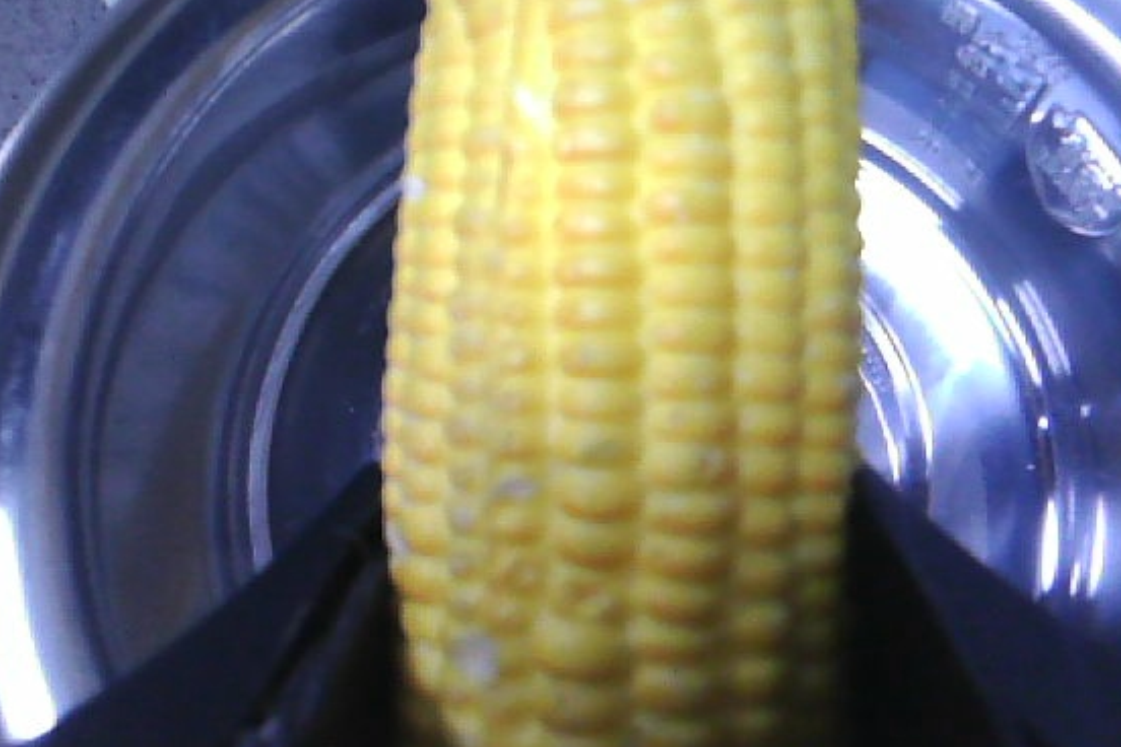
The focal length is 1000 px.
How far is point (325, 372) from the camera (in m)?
0.23
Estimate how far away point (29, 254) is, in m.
0.17
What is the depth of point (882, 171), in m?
0.24
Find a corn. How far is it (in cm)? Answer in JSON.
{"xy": [618, 453], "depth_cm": 8.6}
